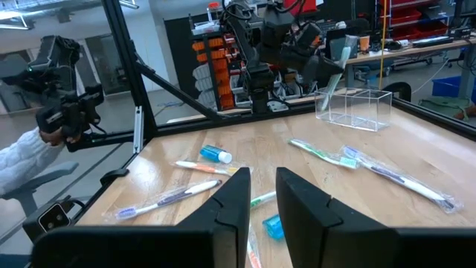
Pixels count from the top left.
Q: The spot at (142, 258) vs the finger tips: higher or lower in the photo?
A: lower
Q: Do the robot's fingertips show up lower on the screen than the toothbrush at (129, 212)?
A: no
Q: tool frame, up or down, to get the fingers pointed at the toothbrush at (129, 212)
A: down
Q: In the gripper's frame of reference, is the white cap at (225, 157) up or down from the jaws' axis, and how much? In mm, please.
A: 170 millimeters down
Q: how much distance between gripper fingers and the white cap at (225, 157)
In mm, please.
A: approximately 411 millimeters
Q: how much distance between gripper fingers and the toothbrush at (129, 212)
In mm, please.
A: approximately 365 millimeters
